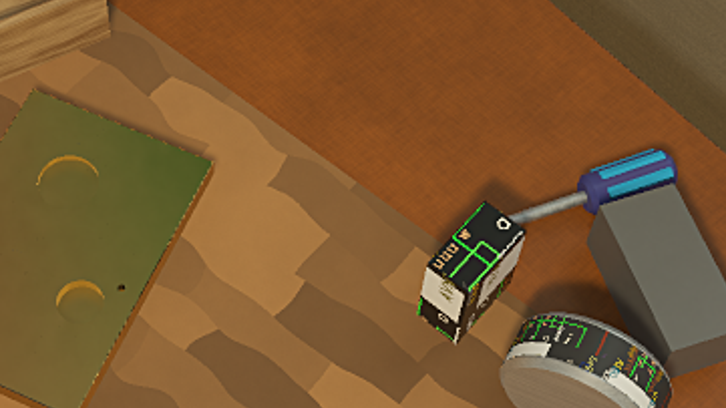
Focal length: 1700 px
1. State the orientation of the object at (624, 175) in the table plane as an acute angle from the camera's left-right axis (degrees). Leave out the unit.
22
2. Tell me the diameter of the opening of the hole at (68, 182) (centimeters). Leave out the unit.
3.5
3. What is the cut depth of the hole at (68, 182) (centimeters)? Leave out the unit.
0.4
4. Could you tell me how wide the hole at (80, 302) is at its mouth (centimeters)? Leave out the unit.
2.6
